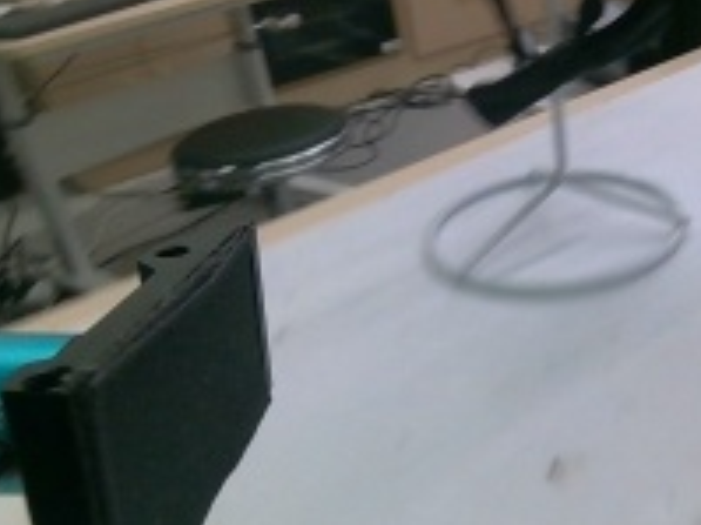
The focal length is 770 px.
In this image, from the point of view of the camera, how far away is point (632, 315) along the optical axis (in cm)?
31.6

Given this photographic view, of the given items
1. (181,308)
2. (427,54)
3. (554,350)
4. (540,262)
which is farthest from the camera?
(427,54)

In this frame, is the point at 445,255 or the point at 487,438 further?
the point at 445,255

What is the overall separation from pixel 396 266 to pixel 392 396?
0.108m

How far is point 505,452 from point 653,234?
0.166 m

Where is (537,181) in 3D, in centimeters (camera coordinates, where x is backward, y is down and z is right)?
(-45.6, -4.9, 11.4)

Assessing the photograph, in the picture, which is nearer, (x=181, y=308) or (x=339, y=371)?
(x=181, y=308)

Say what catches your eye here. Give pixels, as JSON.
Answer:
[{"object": "dark strap", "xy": [568, 51]}]

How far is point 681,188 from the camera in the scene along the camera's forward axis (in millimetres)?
408

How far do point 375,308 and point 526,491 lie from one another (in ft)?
0.465

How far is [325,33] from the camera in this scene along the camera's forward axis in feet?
9.562

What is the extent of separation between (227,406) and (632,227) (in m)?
0.334

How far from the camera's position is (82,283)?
1.922 m

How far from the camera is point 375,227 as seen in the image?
0.449m

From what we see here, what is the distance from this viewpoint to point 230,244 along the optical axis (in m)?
0.097

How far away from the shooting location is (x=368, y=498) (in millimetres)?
264

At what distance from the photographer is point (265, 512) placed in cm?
27.0

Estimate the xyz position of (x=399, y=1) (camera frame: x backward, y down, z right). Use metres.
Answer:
(-2.961, -1.016, 0.195)
